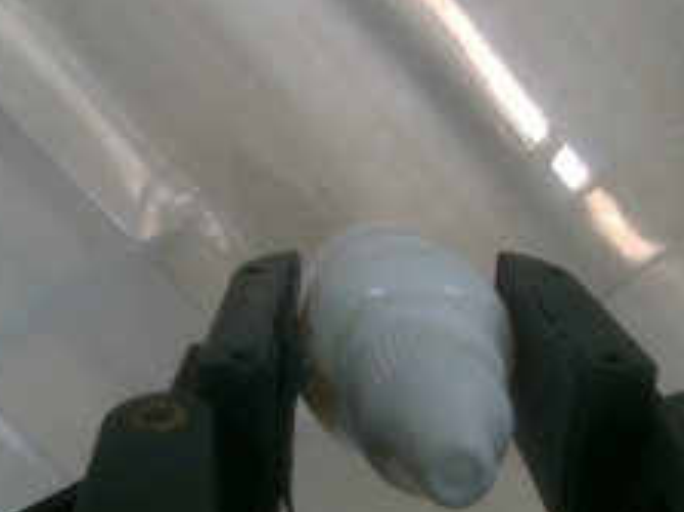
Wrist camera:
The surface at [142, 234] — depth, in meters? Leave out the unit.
0.183
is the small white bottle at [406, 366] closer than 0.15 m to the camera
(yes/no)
Yes.
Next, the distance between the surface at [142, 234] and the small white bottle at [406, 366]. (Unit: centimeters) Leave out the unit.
12.5
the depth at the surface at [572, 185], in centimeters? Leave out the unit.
18.1
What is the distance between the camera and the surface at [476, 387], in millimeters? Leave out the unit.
74
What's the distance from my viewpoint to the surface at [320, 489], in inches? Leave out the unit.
7.9
